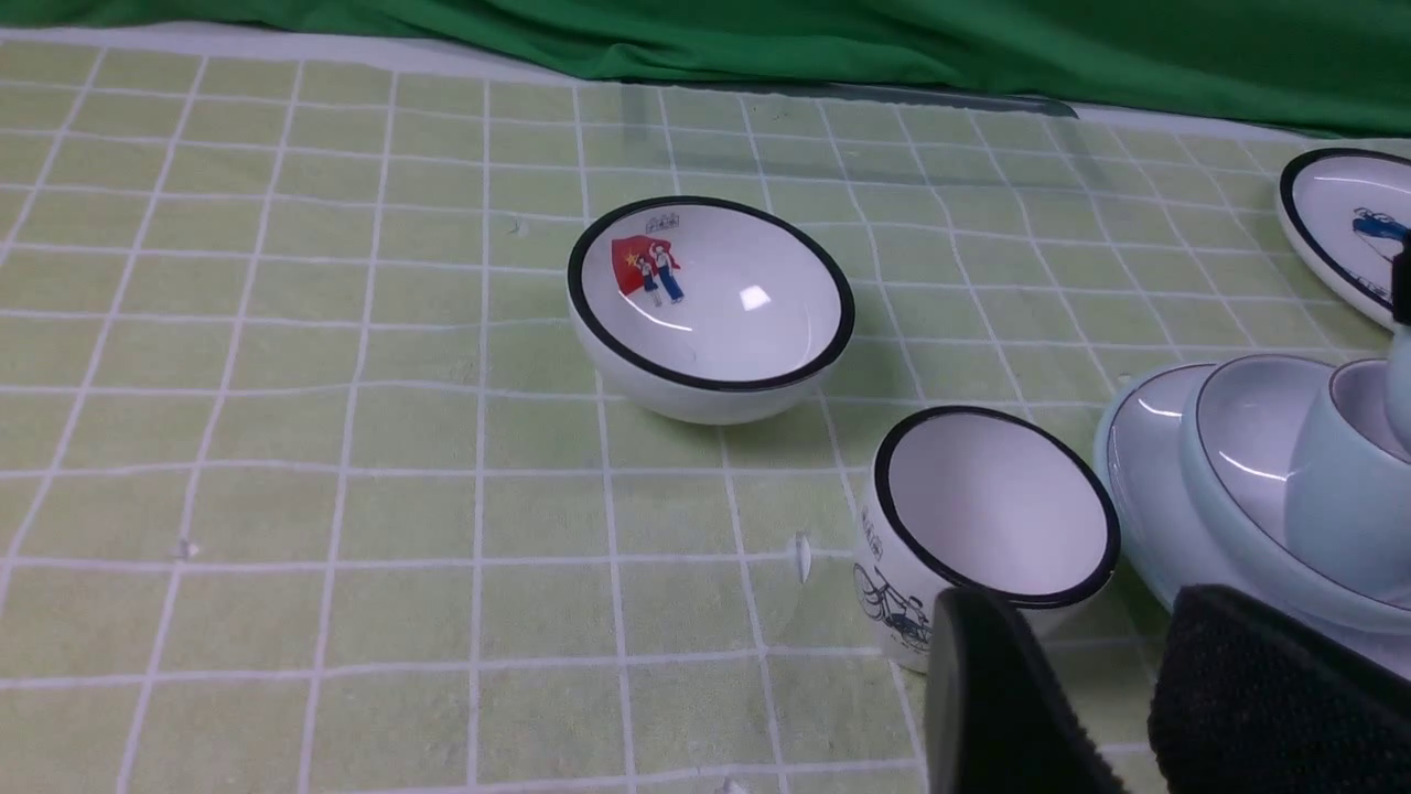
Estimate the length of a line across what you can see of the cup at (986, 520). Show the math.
Real size ≈ 8.1 cm
Opposite edges: (854, 562), (1101, 485)
Size in the image = √((1101 − 854)² + (562 − 485)²) = 259 px
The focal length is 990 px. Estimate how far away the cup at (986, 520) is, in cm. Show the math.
Distance = focal length × real size / size in the image = 990 × 8.1 / 259 = 31.0 cm
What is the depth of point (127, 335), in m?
0.38
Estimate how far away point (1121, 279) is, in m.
0.51
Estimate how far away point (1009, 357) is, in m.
0.46
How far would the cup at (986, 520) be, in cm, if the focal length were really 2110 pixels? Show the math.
Distance = focal length × real size / size in the image = 2110 × 8.1 / 259 = 66.0 cm
